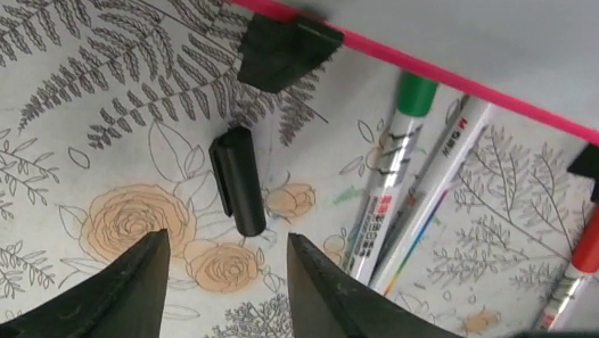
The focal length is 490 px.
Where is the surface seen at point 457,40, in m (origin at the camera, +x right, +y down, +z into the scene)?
(0.038, -0.031, 0.124)

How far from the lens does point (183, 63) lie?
0.143 meters

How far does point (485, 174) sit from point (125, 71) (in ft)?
0.474

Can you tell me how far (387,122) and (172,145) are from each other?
2.97 inches

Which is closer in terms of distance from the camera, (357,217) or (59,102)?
(59,102)

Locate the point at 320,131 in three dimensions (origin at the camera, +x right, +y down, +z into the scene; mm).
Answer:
(6, -13, 171)

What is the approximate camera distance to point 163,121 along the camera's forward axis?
0.498 ft

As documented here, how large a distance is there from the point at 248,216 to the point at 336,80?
5.5 cm

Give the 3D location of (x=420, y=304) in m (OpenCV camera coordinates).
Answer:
(0.056, 0.064, 0.243)

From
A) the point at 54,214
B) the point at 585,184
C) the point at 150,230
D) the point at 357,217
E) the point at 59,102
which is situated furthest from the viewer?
the point at 585,184

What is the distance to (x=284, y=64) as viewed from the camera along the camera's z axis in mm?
123

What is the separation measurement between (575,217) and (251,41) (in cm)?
18.0

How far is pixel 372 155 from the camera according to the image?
0.184 metres

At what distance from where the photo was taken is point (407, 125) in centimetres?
16.9

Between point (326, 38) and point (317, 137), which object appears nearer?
point (326, 38)

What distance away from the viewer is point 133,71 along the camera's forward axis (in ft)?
0.459

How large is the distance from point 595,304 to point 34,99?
28.9 centimetres

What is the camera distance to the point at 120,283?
82mm

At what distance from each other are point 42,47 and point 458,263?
0.193 meters

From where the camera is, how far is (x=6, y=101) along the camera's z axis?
0.437ft

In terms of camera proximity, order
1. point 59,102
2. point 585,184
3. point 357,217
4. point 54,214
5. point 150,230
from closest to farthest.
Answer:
point 150,230, point 59,102, point 54,214, point 357,217, point 585,184

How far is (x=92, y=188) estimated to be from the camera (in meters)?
0.158

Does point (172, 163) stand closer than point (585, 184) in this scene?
Yes
